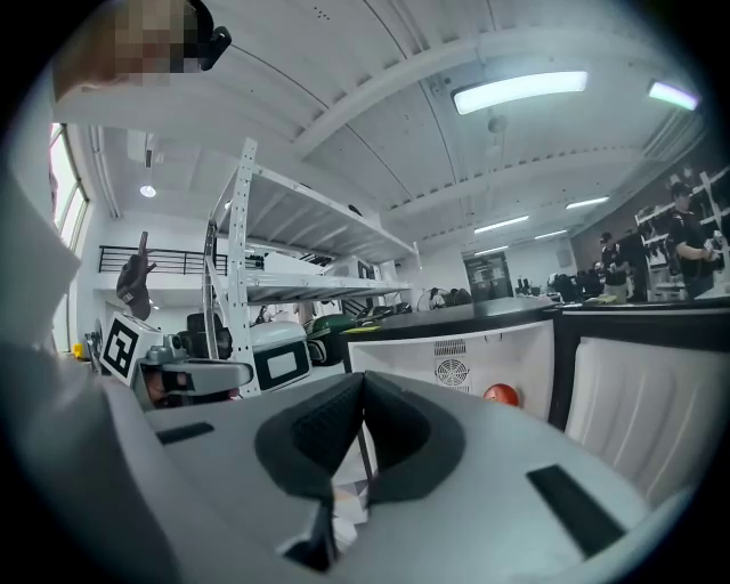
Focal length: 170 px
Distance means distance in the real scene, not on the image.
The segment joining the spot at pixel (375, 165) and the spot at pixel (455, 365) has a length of 217.2 cm.
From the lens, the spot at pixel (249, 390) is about 38.7 cm away.
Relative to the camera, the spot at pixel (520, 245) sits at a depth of 366.2 cm.
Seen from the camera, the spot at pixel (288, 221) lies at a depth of 92.6 cm.
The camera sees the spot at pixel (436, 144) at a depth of 148.7 cm.
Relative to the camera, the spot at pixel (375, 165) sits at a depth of 179.3 cm.
